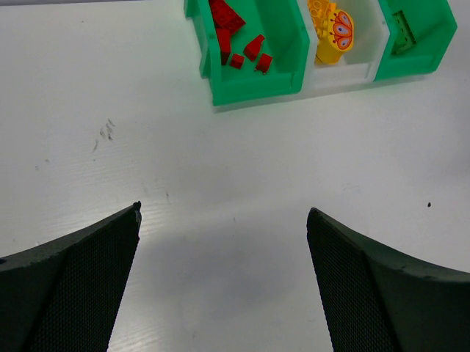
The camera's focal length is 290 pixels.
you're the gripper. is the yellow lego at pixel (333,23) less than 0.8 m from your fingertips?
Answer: yes
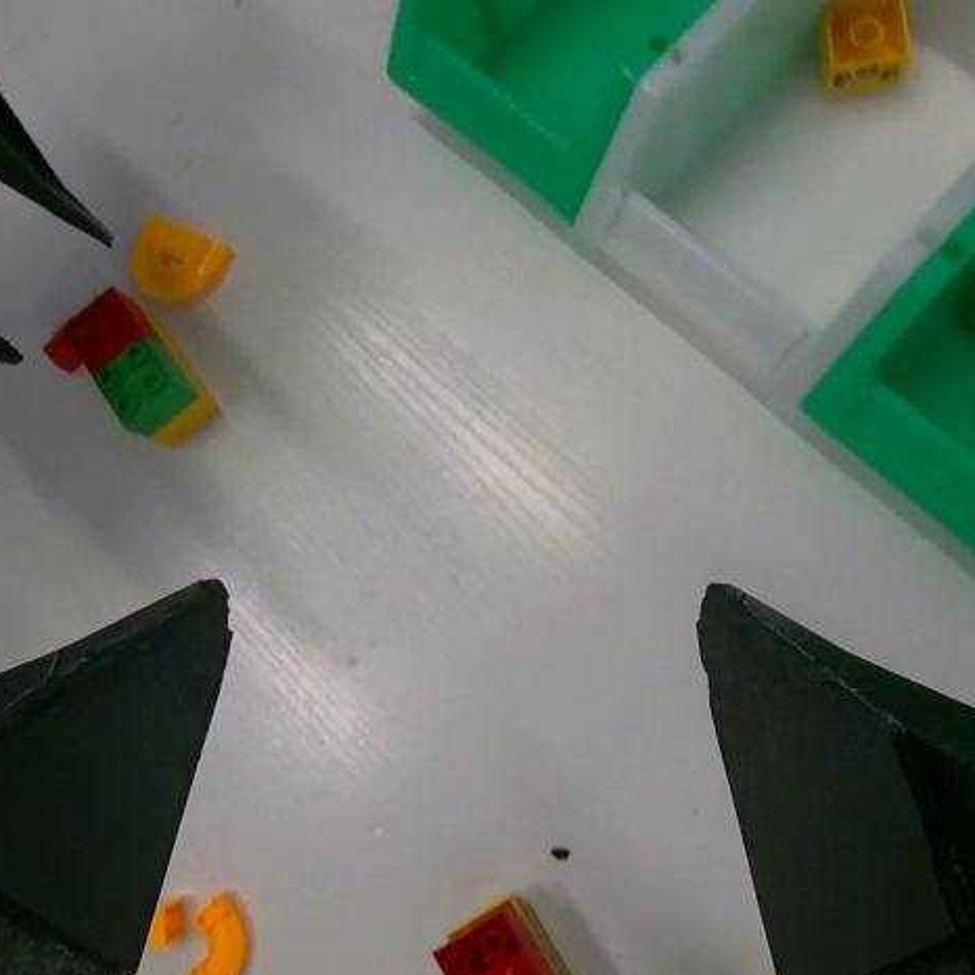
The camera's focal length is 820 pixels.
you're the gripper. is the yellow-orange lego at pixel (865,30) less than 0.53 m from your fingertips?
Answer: yes
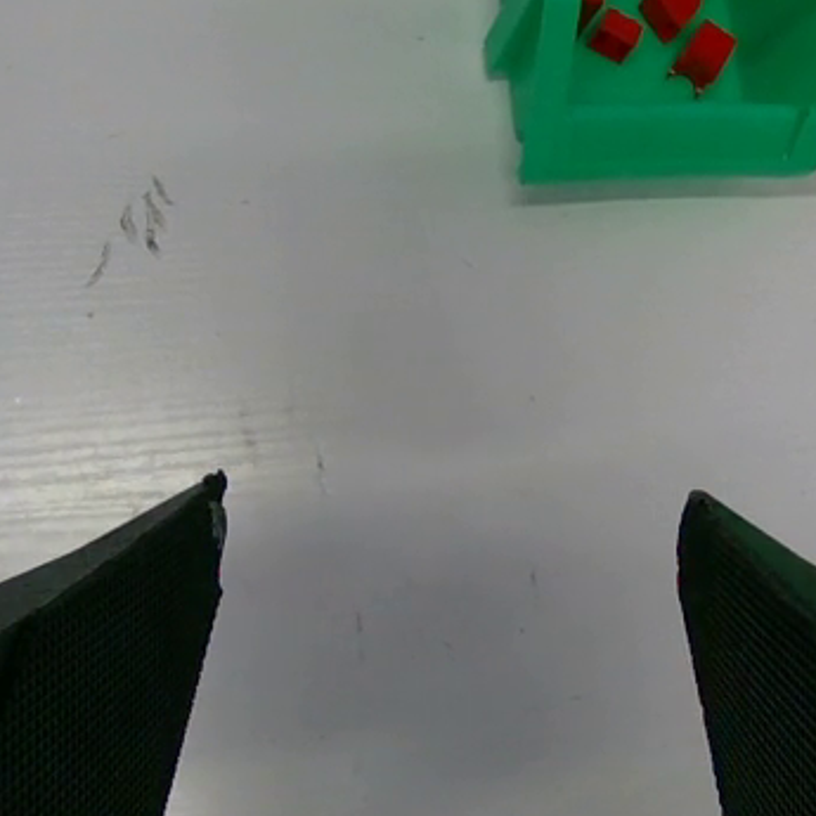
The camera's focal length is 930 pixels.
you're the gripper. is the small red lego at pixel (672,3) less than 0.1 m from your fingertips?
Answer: no
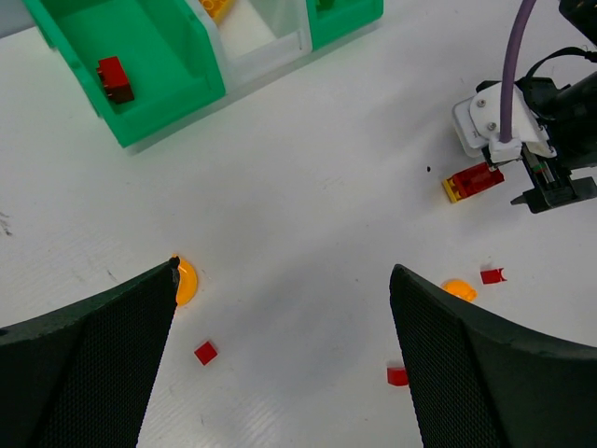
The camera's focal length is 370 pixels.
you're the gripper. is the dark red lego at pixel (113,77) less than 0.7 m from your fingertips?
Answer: yes
